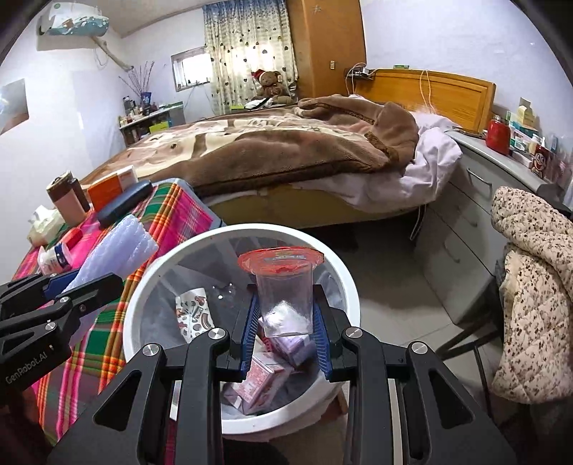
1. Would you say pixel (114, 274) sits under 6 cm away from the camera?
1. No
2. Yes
1
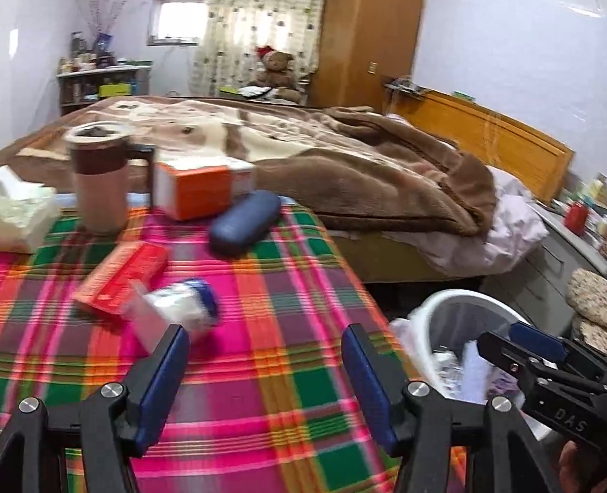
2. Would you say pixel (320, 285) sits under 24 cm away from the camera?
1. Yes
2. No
2
